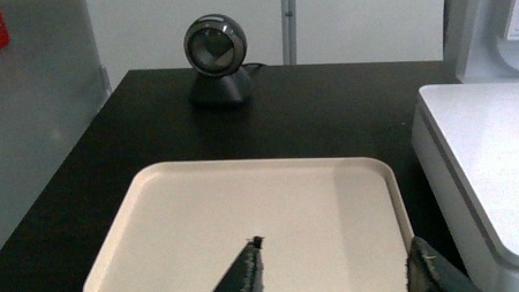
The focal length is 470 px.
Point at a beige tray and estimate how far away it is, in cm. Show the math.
Position in the image: (330, 216)
Edge pixels: (105, 240), (412, 235)
Apparent size = sqrt((412 - 105)^2 + (240 - 235)^2) = 307 px
Actual size: about 29.8 cm
Distance from the camera = focal length * actual size / apparent size = 470 * 29.8 / 307 = 45.6 cm
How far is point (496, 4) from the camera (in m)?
0.570
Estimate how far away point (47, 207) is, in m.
0.519
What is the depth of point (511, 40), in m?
0.584
